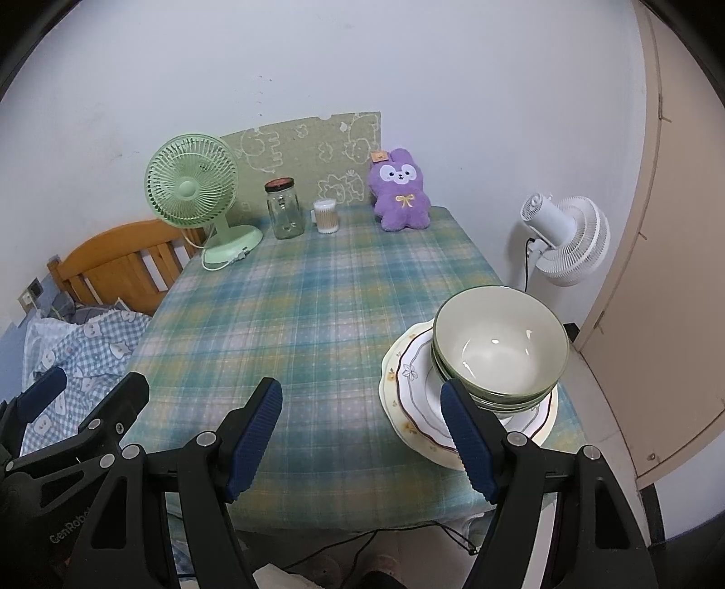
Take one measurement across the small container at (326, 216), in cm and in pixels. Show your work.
True span ~ 8.5 cm
Edge pixels: (322, 199), (328, 234)
Apparent span = sqrt((328 - 322)**2 + (234 - 199)**2) = 36 px
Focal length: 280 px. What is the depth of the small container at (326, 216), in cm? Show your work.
Depth = focal length * true span / apparent span = 280 * 8.5 / 36 = 66.1 cm
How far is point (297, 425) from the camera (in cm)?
30.4
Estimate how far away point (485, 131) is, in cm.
60.0
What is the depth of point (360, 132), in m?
0.609
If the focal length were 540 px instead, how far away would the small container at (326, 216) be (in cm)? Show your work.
Depth = focal length * true span / apparent span = 540 * 8.5 / 36 = 127.5 cm
